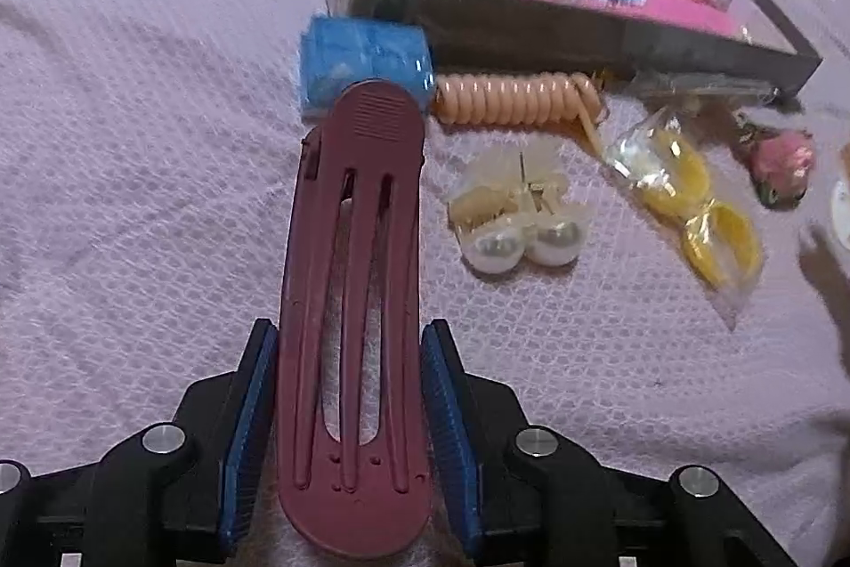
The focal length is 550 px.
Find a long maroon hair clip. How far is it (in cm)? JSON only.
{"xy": [353, 299], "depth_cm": 11.7}
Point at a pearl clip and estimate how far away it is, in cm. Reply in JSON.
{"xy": [514, 219], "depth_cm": 16.3}
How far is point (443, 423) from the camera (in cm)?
9.0
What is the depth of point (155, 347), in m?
0.14
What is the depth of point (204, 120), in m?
0.18
